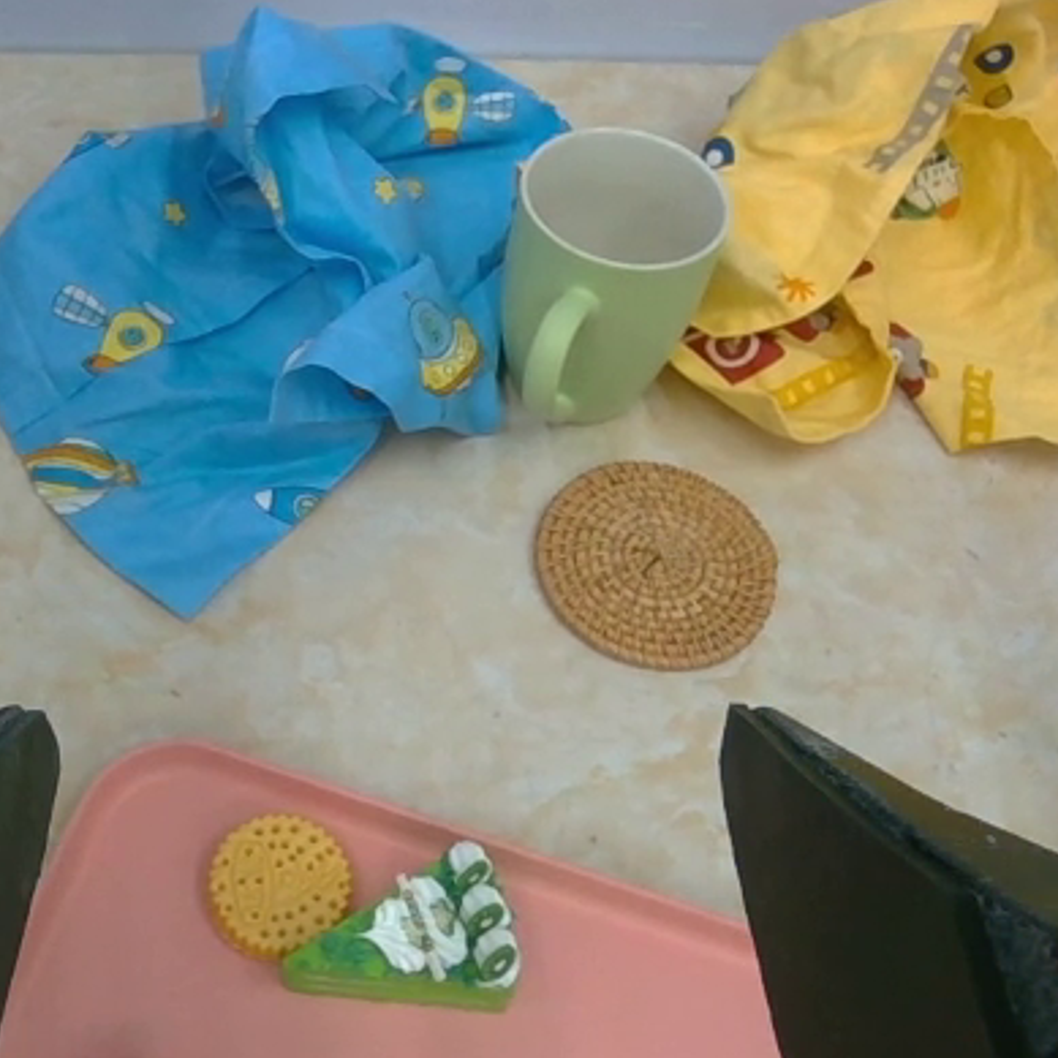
Would cropping away the left half of this picture keep the part of the blue cloth at 240,286 in view? No
If a spotlight crossed the photo starting at the right edge, would it light the yellow cloth at 912,150 before or after lighting the centre? Before
